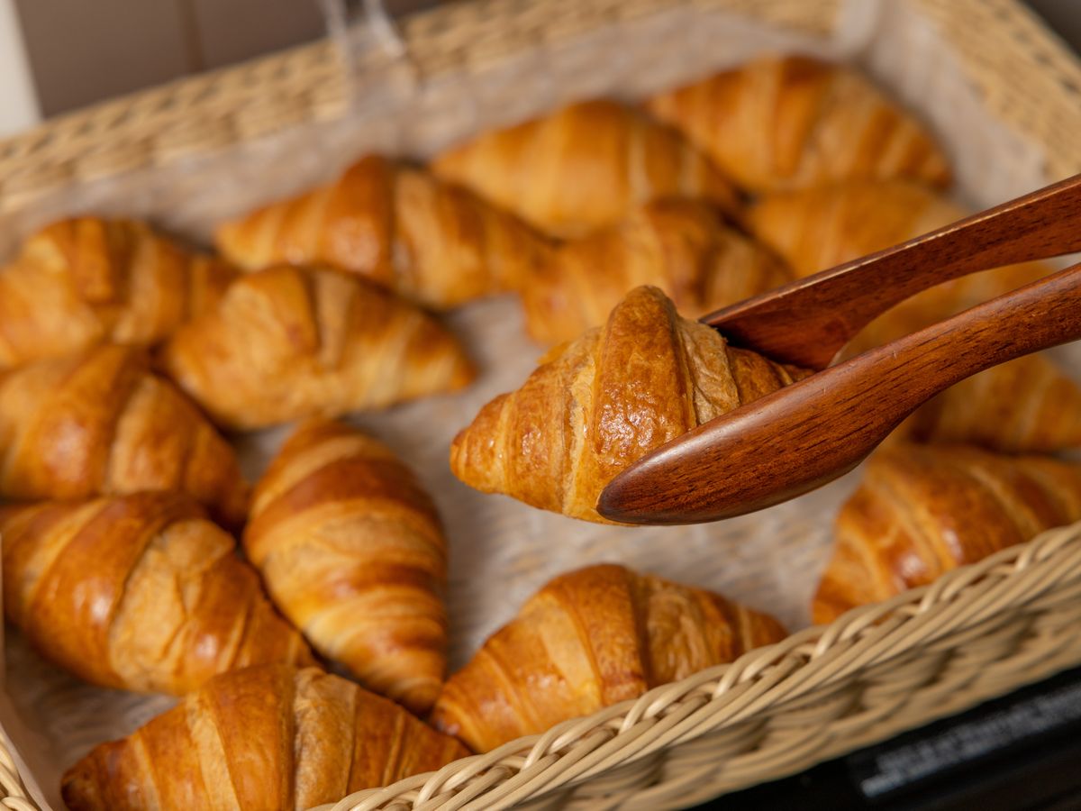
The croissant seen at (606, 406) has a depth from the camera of 0.48 m.
